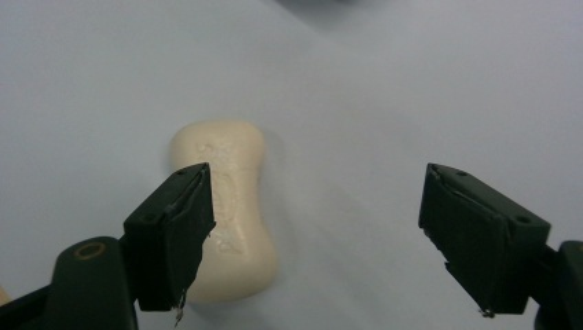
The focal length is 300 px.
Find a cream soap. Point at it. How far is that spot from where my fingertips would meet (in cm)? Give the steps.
Where the fingertips would meet: pixel (314, 182), depth ≈ 11.2 cm
Cream soap: pixel (230, 206), depth ≈ 14.0 cm
Ahead = object depth - fingertip depth = 14.0 - 11.2 = 2.8 cm
Right of the fingertips ≈ -3.7 cm
Down from the fingertips ≈ 1.3 cm
Distance = √(ahead² + right² + down²) = √(2.8² + (-3.7)² + 1.3²) = 4.8 cm
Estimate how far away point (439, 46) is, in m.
0.215
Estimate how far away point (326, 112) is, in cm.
19.4
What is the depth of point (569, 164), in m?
0.195
